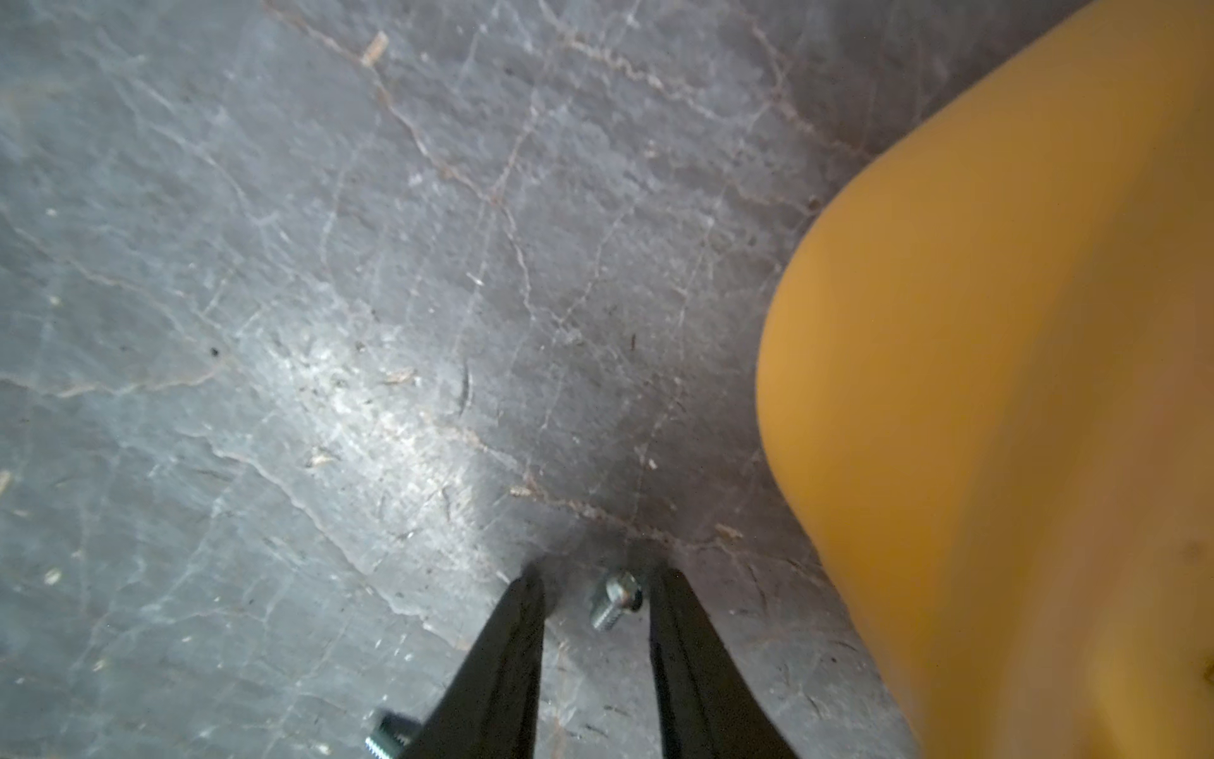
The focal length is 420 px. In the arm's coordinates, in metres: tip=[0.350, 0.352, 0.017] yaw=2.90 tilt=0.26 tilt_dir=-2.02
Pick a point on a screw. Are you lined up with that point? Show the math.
Screw: pixel (621, 599)
Going straight down, the gripper lands at: (600, 606)
Gap right in the picture ≈ 0.004 m
Gap up in the picture ≈ 0.003 m
Picture right, in the arm's axes = (cos(yaw), sin(yaw)) = (cos(2.90), sin(2.90)) = (-0.971, 0.239)
Picture up, in the arm's axes = (-sin(yaw), cos(yaw)) = (-0.239, -0.971)
Move = gap right × picture right + gap up × picture up = 0.004 × (-0.971, 0.239) + 0.003 × (-0.239, -0.971) = (-0.005, -0.002) m
Target = tip + move = (0.350, 0.352) + (-0.005, -0.002) = (0.345, 0.350) m
Distance to move = √((-0.005)² + (-0.002)²) = 0.005 m
Lined up (within 0.02 m)? 0.005 < 0.02, so yes
